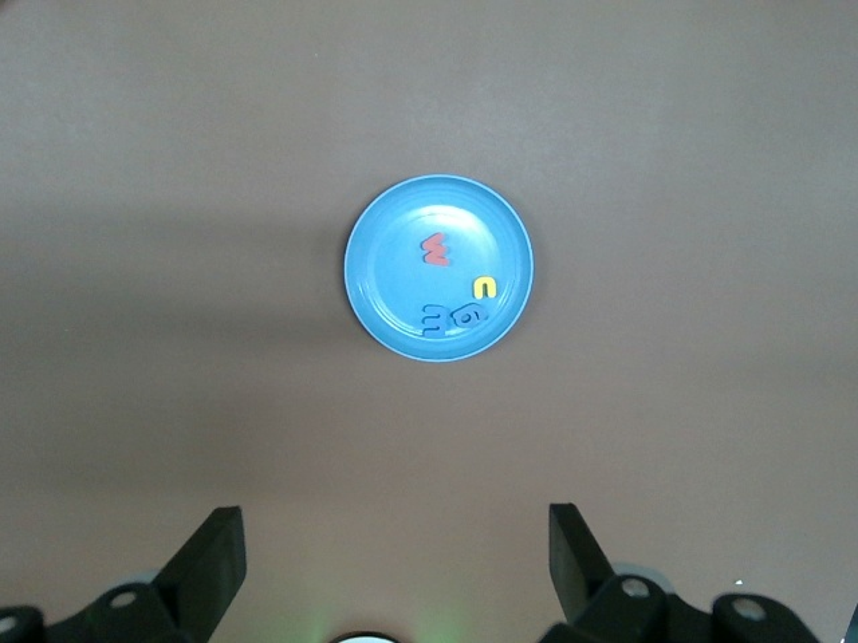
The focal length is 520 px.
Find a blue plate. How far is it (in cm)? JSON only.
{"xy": [440, 268], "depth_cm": 56.3}
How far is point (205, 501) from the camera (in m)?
0.628
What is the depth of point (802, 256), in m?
0.583
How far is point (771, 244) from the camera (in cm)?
57.7
